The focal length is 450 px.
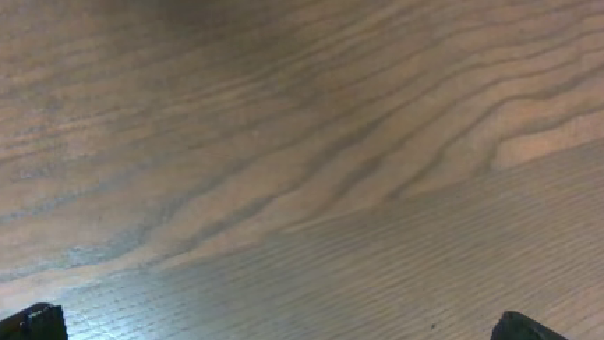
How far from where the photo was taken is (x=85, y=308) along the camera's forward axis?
23.3 centimetres

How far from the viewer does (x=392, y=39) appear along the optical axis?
28.2 centimetres

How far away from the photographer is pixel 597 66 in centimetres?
32.8

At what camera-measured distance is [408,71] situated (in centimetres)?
28.5

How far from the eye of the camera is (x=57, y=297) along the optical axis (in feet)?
0.750

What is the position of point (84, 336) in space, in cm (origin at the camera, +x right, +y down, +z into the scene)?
(-11.7, 8.9, 23.3)

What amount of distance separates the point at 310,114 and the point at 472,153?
112mm

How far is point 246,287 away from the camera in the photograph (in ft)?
0.846

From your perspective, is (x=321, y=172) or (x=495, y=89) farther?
(x=495, y=89)

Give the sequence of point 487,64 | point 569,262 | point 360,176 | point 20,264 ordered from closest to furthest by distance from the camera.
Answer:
point 20,264
point 360,176
point 487,64
point 569,262

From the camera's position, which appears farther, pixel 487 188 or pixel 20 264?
pixel 487 188

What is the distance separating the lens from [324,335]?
0.272 meters

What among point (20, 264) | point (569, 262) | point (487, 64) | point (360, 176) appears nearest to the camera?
point (20, 264)

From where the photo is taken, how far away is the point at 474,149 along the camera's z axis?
0.984ft

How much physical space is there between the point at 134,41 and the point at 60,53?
38 mm

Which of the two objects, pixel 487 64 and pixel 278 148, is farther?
pixel 487 64

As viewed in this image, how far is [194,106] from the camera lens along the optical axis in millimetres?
248

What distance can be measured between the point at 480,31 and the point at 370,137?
0.103 m

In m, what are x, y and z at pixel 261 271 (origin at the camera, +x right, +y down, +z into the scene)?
(-0.024, 0.059, 0.260)

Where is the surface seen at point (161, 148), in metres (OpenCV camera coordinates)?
(-0.077, -0.012, 0.243)

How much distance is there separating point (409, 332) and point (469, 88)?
160 millimetres

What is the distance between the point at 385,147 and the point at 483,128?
0.231 feet

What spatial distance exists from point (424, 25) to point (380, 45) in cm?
3.3
